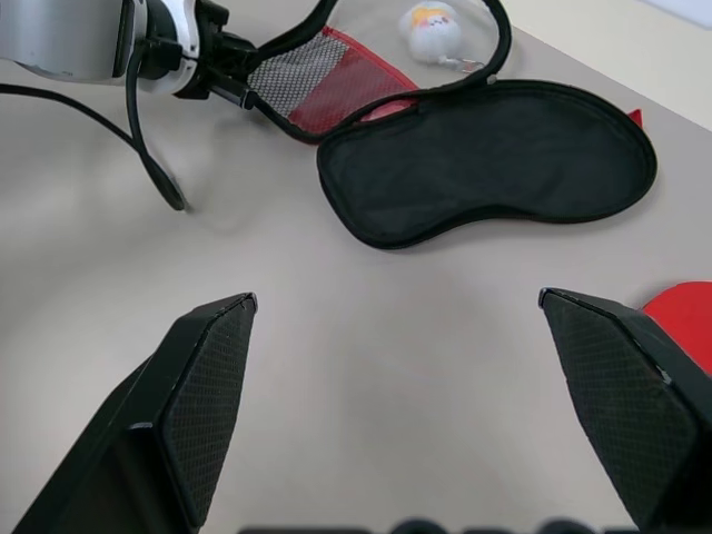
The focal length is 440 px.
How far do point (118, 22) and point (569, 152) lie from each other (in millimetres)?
309

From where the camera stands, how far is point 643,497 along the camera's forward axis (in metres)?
0.068

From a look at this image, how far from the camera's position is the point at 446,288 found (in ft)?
0.886

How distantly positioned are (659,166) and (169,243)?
36.2 centimetres

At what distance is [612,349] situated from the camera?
7.7 centimetres

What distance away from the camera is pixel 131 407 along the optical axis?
61mm

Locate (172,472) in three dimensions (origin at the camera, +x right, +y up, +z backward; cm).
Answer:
(-2.5, -2.9, -6.2)

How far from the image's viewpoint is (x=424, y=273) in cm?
27.6

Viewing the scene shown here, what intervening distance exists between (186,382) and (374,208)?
23.7 centimetres

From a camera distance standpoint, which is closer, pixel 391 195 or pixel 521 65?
pixel 391 195

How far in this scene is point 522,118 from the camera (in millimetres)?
344

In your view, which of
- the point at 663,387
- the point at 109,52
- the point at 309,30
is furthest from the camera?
the point at 309,30

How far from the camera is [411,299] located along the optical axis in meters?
0.265

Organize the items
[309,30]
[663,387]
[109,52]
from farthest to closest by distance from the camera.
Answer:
[309,30]
[109,52]
[663,387]

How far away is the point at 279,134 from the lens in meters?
0.338

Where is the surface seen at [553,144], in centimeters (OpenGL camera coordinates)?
(15.4, 9.2, -33.2)

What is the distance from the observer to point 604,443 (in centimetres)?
7.9

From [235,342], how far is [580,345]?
71mm

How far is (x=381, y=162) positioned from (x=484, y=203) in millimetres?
77

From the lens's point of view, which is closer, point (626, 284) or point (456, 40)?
point (626, 284)

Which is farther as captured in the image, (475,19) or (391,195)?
(475,19)

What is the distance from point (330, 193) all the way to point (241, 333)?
0.212 m

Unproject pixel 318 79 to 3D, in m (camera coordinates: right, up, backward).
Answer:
(-0.027, 0.155, -0.367)
